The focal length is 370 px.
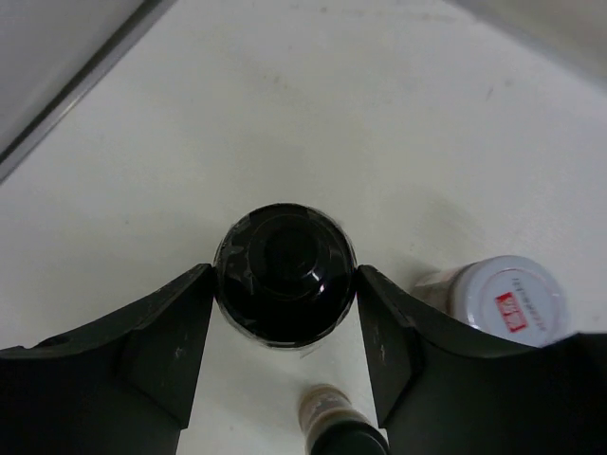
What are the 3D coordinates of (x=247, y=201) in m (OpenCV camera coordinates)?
(-0.041, -0.026, 0.307)

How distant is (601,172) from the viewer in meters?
0.332

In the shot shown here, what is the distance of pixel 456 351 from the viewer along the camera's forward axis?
62mm

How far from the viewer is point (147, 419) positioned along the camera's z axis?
88 millimetres

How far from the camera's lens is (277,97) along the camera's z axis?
1.081 ft

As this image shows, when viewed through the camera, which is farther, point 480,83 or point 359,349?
point 480,83

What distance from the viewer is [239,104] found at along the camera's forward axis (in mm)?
326

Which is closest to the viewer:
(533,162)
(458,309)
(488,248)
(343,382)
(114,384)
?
(114,384)

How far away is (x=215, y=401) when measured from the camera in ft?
0.889

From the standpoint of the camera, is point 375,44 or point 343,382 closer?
point 343,382

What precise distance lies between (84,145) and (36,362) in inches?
12.12

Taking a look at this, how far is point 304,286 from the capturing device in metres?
0.132

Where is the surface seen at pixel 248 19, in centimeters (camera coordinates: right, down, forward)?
(-4.6, -20.2, 34.7)

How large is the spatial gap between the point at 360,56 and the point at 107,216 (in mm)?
266

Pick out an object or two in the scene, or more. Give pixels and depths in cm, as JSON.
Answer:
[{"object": "black-capped bottle", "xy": [285, 287], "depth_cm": 13.2}, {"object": "small dark bottle", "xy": [334, 428], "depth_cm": 17.7}, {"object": "white-lidded brown jar", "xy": [503, 301], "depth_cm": 20.3}]

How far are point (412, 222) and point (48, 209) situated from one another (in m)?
0.298

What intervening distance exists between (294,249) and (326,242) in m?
0.013

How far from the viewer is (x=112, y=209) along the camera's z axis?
299mm
